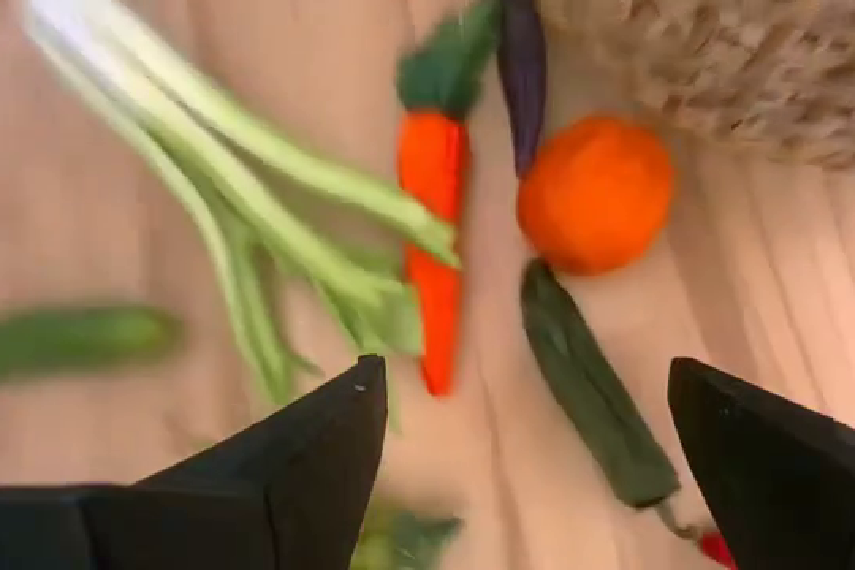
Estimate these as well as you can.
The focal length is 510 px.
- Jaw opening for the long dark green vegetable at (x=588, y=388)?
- 0.033 metres
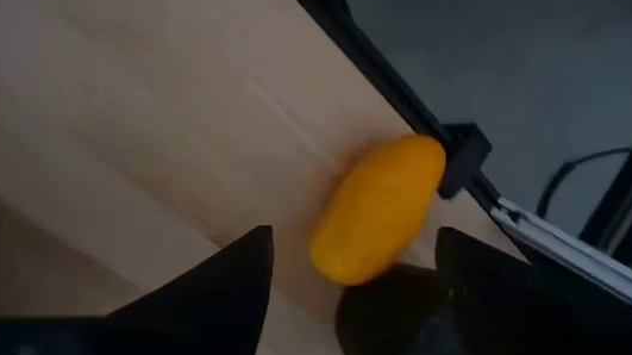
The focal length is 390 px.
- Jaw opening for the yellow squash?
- 0.056 metres
